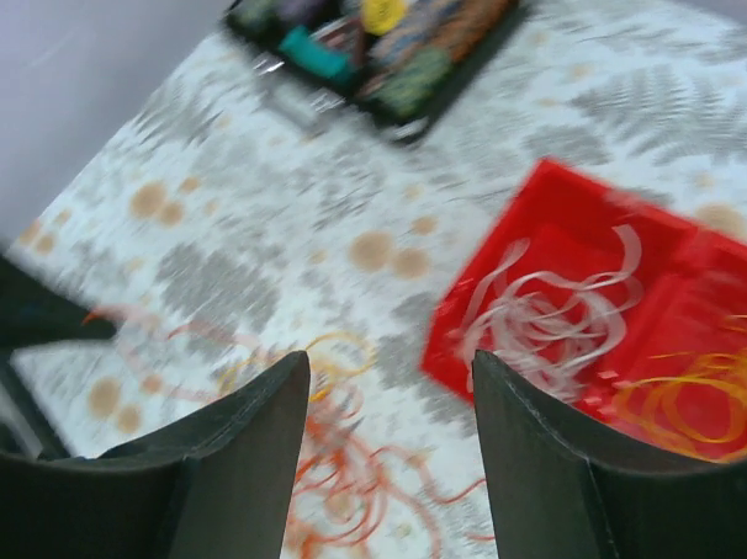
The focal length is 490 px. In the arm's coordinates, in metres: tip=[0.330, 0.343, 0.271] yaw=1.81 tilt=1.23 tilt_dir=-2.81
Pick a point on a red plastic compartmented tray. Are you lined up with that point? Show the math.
Red plastic compartmented tray: pixel (703, 277)
Where the gripper would land if lowered vertically: (475, 432)
Offset right in the picture ≈ 0.157 m
Offset up in the picture ≈ 0.086 m
Picture right, in the arm's axes = (cos(yaw), sin(yaw)) = (cos(1.81), sin(1.81)) = (-0.237, 0.972)
Picture up, in the arm's axes = (-sin(yaw), cos(yaw)) = (-0.972, -0.237)
Move = offset right · picture right + offset up · picture up = 0.157 · (-0.237, 0.972) + 0.086 · (-0.972, -0.237) = (-0.121, 0.132) m
New position = tip + move = (0.330, 0.343) + (-0.121, 0.132) = (0.209, 0.475) m
Length of the move = √((-0.121)² + 0.132²) = 0.179 m
Lined up (within 0.02 m)? 0.179 ≥ 0.02, so no
